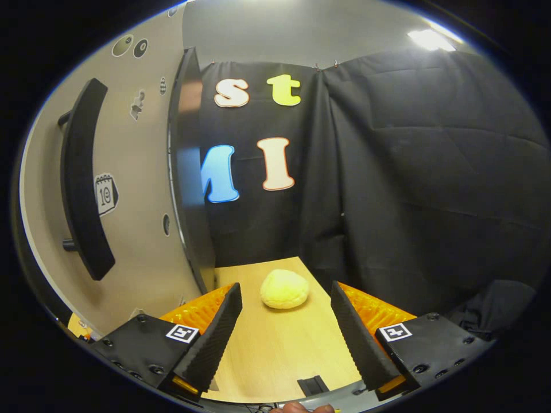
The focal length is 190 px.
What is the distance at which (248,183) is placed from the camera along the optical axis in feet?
2.788

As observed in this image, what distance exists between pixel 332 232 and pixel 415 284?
1.688ft

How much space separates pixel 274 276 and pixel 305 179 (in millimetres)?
587

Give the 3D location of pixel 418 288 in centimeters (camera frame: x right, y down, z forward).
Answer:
(57.5, 37.7, 49.9)

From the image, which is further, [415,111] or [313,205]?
[313,205]

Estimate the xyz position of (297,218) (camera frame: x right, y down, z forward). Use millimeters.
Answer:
(111, 72, 939)

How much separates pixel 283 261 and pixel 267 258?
0.578 ft

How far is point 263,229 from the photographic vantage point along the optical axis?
0.894 metres

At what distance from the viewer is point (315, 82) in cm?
87.5

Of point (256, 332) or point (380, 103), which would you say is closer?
point (256, 332)

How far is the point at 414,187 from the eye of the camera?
0.538 metres

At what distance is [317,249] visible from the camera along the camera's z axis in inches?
36.24

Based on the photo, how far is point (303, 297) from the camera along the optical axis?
45.6 centimetres

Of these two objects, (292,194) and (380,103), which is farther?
(292,194)

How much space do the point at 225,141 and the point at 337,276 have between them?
3.113 feet

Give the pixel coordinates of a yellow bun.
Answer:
(284, 289)

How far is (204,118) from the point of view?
2.432 ft

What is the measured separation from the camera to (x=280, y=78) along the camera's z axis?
2.737 ft
